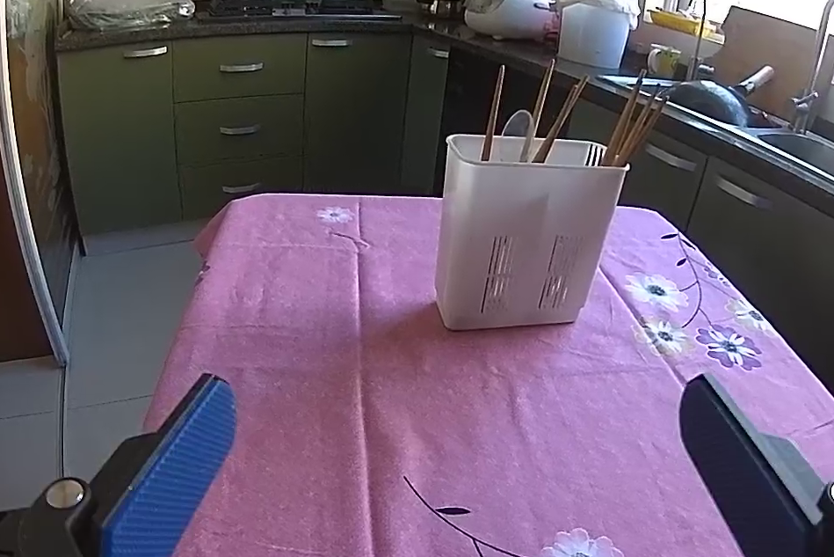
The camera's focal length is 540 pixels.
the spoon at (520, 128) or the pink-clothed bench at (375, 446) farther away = spoon
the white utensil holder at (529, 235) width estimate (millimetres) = 139
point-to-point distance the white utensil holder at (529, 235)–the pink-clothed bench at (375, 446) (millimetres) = 199
